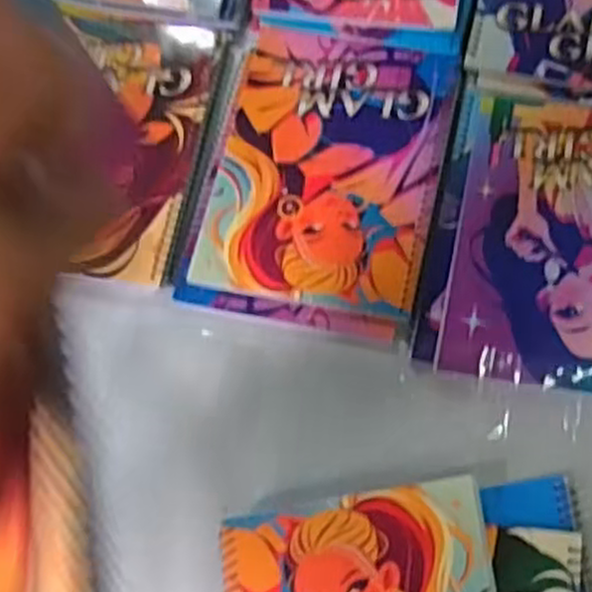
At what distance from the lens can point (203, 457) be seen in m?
0.491

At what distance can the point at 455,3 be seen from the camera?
553mm

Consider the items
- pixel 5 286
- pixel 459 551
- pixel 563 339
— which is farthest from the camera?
pixel 563 339

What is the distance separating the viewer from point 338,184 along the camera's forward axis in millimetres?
527

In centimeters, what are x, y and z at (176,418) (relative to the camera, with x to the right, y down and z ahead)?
(-7.1, 7.6, 50.0)

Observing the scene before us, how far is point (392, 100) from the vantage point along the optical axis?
541 mm

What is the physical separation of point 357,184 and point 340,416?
0.154 m

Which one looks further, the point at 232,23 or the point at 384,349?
the point at 232,23

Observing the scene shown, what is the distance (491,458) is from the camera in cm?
45.8

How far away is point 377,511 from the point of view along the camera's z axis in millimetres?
437

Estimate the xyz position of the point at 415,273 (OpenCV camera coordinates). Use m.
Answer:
(0.077, -0.014, 0.498)

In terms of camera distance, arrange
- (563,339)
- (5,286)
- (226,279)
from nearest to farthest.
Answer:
(5,286)
(563,339)
(226,279)

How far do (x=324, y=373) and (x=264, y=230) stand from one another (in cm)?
10.4

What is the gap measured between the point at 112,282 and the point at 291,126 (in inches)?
6.19

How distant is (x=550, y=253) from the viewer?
1.588 ft

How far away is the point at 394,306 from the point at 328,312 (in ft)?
0.139

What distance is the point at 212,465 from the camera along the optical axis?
49.0 cm

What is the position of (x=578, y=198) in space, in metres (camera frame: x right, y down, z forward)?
(0.184, -0.064, 0.493)

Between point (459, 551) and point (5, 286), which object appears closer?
point (5, 286)

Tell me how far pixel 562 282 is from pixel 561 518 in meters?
0.145

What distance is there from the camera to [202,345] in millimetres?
511

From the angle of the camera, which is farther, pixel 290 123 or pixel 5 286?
pixel 290 123

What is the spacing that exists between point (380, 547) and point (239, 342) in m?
0.157
